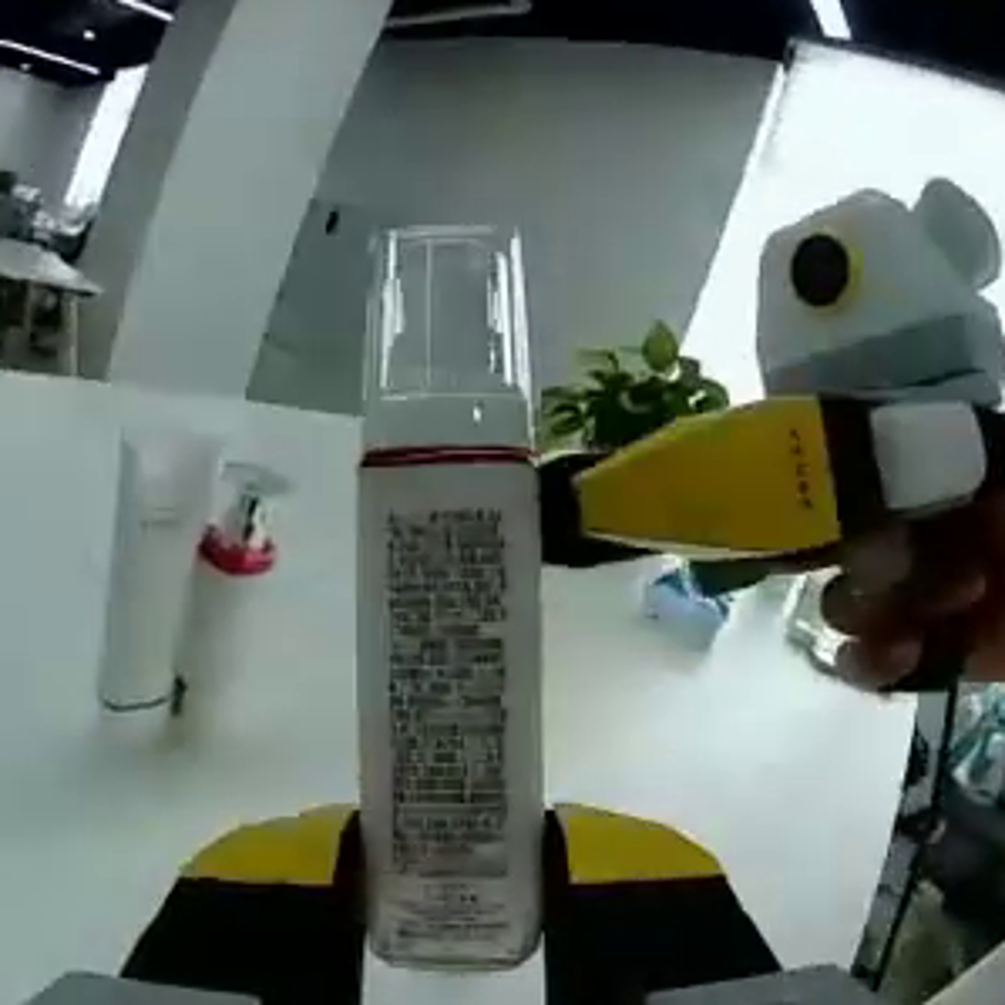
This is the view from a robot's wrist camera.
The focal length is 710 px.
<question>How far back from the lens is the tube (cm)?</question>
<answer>33.6 centimeters.</answer>
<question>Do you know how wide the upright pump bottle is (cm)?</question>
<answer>2.6 centimeters.</answer>
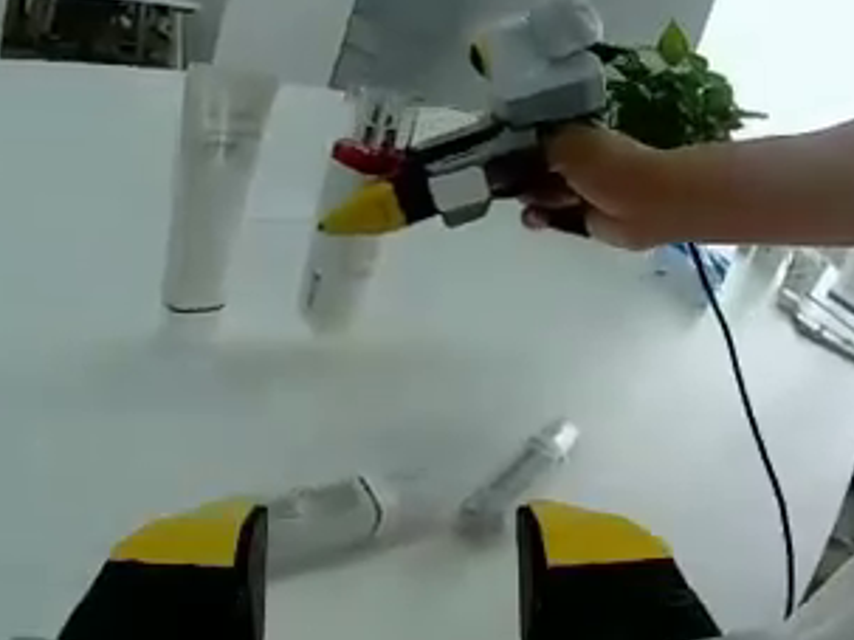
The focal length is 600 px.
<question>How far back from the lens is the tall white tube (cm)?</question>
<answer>33.9 centimeters.</answer>
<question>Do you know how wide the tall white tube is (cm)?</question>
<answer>4.5 centimeters.</answer>
